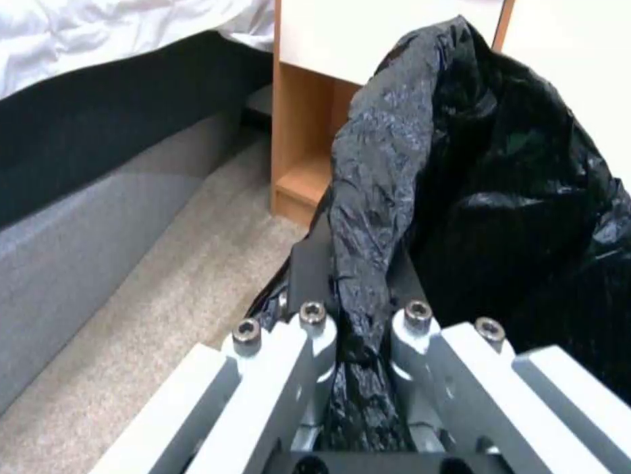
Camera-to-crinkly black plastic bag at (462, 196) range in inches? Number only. 7.4
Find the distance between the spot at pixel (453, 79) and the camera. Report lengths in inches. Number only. 5.8
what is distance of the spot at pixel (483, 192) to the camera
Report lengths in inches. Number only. 7.3
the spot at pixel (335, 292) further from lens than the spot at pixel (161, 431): Yes
